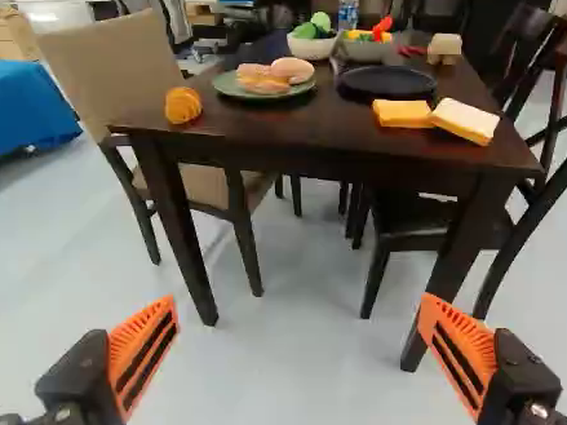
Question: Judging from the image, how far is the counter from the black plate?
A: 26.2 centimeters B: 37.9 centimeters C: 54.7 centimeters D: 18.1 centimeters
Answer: B

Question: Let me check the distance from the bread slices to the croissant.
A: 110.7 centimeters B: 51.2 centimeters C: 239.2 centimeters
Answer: B

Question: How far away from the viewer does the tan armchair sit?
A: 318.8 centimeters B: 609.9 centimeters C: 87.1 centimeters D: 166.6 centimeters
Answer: C

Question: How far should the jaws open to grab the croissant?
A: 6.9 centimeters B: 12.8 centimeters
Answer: A

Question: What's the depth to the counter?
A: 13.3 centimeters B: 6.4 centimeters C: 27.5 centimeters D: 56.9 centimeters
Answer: D

